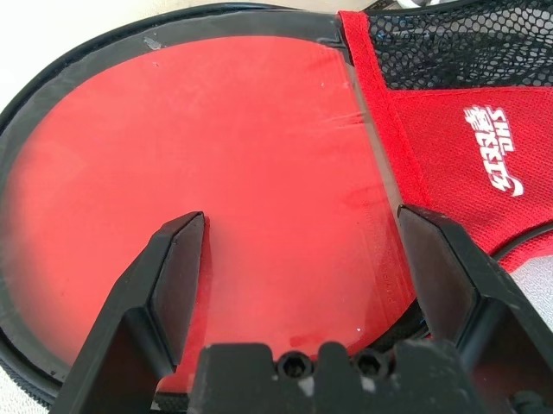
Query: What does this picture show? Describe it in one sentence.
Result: A black gripper is positioned over a rounded red surface with a dark border, next to red fabric with black mesh and white lettering.
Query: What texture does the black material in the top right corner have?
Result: It is an open mesh with many small holes.
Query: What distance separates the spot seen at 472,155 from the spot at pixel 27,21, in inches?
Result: 9.7 inches
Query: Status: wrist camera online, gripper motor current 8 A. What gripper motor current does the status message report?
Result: The status message reports a gripper motor current of 8 A.
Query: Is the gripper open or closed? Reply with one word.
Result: Open
